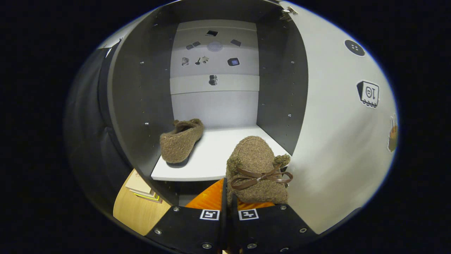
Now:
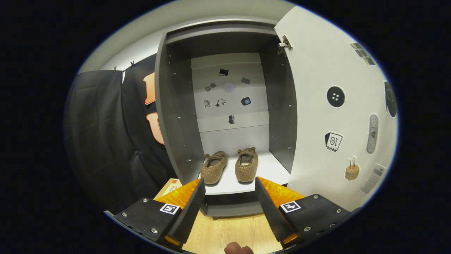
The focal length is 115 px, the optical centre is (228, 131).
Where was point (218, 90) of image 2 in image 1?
[202, 48]
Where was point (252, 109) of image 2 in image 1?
[239, 71]
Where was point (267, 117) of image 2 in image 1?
[257, 83]
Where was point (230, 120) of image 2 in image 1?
[211, 81]
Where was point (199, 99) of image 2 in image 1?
[177, 56]
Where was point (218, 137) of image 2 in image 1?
[193, 103]
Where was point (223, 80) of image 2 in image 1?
[210, 39]
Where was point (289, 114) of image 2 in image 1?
[291, 72]
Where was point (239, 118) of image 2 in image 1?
[222, 79]
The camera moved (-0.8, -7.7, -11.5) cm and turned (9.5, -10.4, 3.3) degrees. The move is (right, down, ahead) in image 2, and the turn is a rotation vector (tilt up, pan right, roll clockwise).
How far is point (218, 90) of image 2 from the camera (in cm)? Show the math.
In image 1: (202, 48)
Lens distortion: too large to triangulate
Estimated depth ~ 49.0 cm
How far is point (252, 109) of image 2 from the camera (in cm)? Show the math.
In image 1: (239, 71)
Lens distortion: too large to triangulate
Estimated depth ~ 51.2 cm
